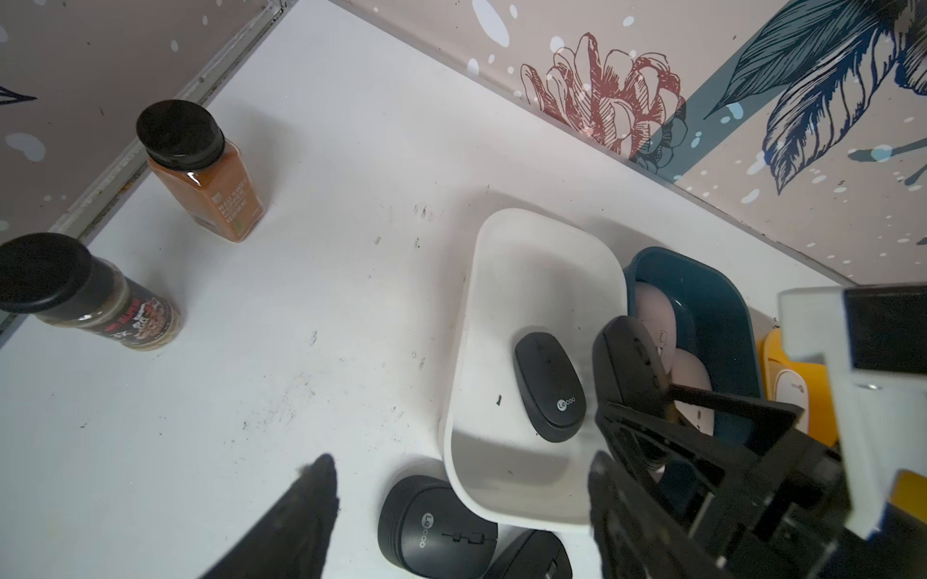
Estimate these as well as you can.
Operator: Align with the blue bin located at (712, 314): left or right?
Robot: Right
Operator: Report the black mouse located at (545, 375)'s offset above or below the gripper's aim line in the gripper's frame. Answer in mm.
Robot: 127 mm down
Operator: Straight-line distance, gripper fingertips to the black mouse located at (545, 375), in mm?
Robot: 234 mm
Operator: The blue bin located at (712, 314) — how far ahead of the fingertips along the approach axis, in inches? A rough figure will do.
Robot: 11 in
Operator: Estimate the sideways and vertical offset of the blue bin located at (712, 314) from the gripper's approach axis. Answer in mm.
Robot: 304 mm right / 122 mm down
